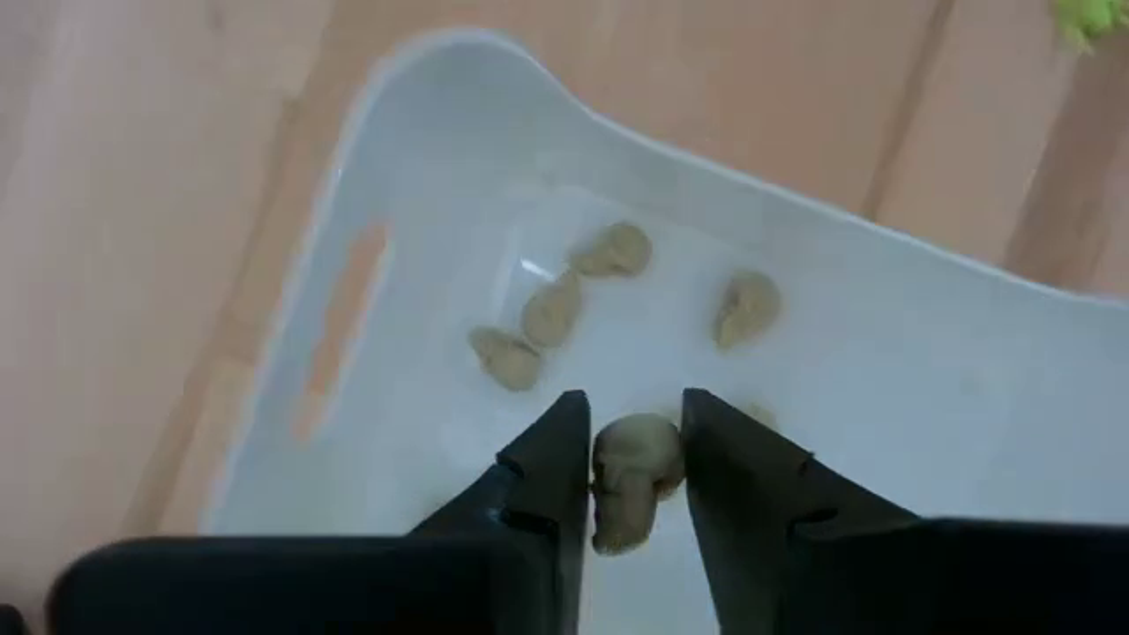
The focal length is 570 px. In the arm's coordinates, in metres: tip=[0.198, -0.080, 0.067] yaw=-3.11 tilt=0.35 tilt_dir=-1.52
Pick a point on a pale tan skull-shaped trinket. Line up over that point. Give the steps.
Pale tan skull-shaped trinket: pixel (632, 480)
Going straight down, the gripper lands at: (621, 422)
Offset right in the picture ≈ 0.000 m
Offset up in the picture ≈ -0.006 m
Picture right, in the arm's axes = (cos(yaw), sin(yaw)) = (cos(-3.11), sin(-3.11)) = (-1.000, -0.032)
Picture up, in the arm's axes = (-sin(yaw), cos(yaw)) = (0.032, -1.000)
Move = offset right * picture right + offset up * picture up = 0.000 * (-1.000, -0.032) + (-0.006) * (0.032, -1.000) = (0.000, 0.006) m
Target = tip + move = (0.198, -0.080) + (0.000, 0.006) = (0.198, -0.074) m
Length of the move = sqrt(0.000^2 + 0.006^2) = 0.006 m
Lined up to begin with (within 0.02 m)? 0.006 < 0.02, so yes
